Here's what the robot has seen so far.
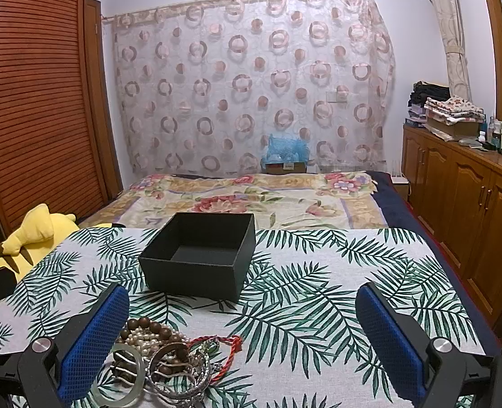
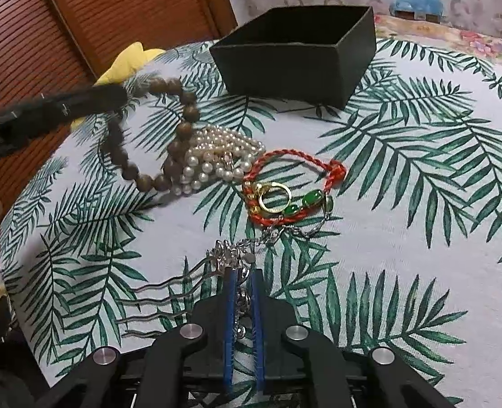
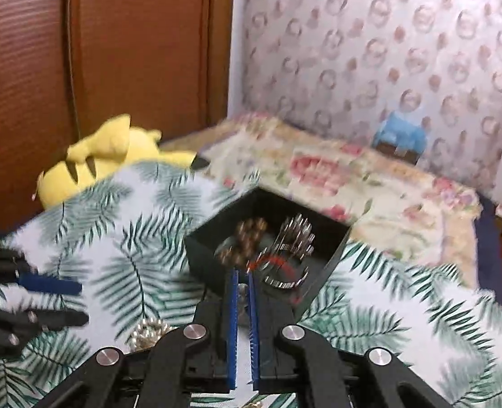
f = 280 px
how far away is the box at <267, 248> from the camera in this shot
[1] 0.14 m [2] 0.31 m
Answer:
[2]
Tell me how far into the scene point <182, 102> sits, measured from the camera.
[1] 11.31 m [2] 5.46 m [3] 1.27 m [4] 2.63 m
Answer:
[3]
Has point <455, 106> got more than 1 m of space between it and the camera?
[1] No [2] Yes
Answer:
[2]
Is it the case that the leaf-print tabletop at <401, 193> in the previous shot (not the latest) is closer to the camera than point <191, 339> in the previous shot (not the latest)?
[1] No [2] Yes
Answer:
[1]
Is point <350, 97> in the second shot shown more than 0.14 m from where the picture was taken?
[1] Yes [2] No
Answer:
[1]
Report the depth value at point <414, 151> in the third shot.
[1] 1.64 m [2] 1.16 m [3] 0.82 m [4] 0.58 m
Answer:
[1]
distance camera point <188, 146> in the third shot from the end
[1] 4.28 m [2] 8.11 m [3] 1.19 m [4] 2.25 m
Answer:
[4]
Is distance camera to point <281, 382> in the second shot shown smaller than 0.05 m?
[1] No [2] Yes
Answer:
[1]
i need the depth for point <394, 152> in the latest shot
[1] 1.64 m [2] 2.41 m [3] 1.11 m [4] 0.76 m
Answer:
[1]
